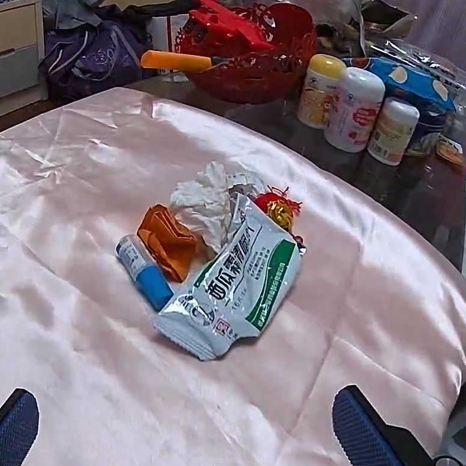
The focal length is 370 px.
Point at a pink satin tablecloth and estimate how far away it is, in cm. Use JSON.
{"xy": [8, 322], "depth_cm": 22.2}
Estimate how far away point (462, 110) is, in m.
0.53
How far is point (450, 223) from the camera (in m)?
0.36
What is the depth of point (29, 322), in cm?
22.3
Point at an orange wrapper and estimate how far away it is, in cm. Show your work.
Location: (167, 243)
Opposite edges: (153, 258), (183, 225)
Span in pixels = sqrt((183 - 153)**2 + (258 - 225)**2) = 45 px
Actual span ~ 3.1 cm
Depth = focal length * actual span / span in pixels = 370 * 3.1 / 45 = 25.5 cm
